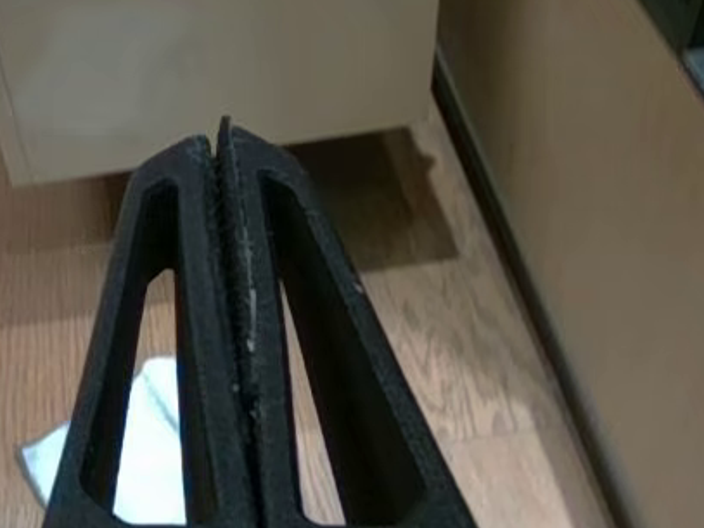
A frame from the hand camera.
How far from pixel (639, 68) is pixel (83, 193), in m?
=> about 0.57 meters
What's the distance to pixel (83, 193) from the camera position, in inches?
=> about 43 inches
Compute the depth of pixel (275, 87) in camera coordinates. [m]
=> about 0.95 meters
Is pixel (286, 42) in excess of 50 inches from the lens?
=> no
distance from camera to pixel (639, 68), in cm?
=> about 73 centimeters
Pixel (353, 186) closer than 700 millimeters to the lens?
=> no
